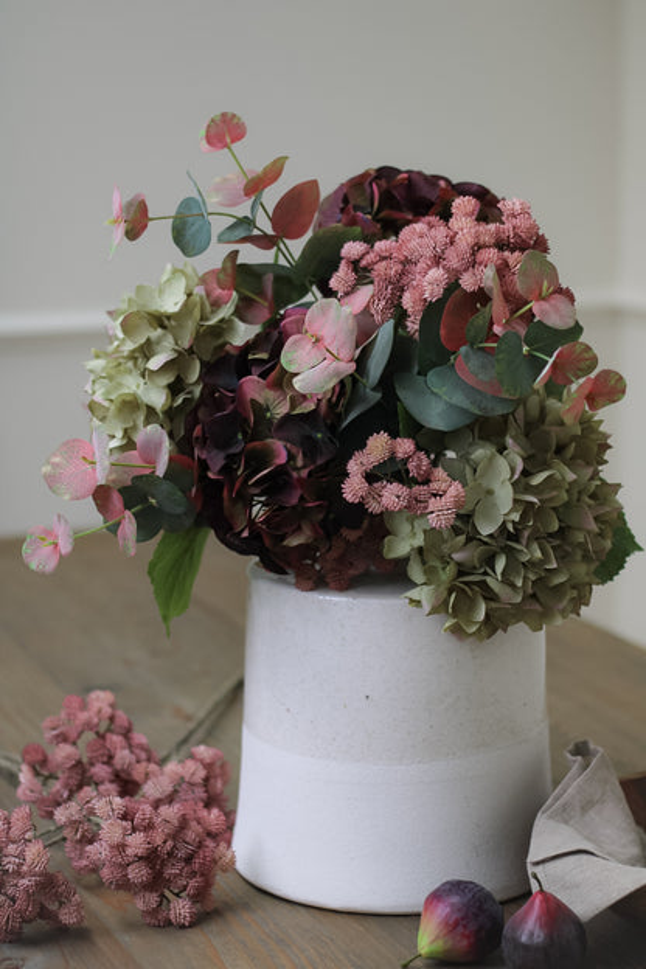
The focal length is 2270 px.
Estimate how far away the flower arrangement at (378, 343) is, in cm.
120.2
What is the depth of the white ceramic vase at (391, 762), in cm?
124.4
